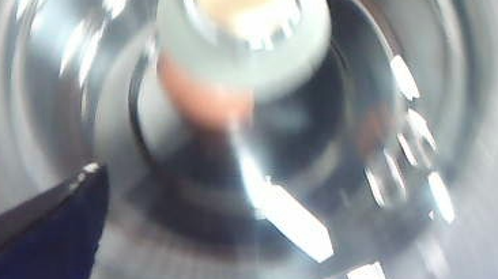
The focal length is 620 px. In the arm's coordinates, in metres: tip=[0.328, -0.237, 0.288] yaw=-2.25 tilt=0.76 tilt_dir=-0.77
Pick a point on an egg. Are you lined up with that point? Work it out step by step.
Egg: at (203, 95)
Spot straight below the gripper: (282, 275)
Offset right in the image ≈ -0.040 m
Offset up in the image ≈ 0.064 m
Image right, in the arm's axes = (cos(yaw), sin(yaw)) = (cos(-2.25), sin(-2.25)) = (-0.628, -0.778)
Image up, in the arm's axes = (-sin(yaw), cos(yaw)) = (0.778, -0.628)
Move = offset right · image right + offset up · image up = -0.040 · (-0.628, -0.778) + 0.064 · (0.778, -0.628) = (0.075, -0.009) m
Target = tip + move = (0.328, -0.237) + (0.075, -0.009) = (0.403, -0.246) m
Distance to move = √(0.075² + (-0.009)²) = 0.076 m
Lined up (within 0.02 m)? 0.076 ≥ 0.02, so no
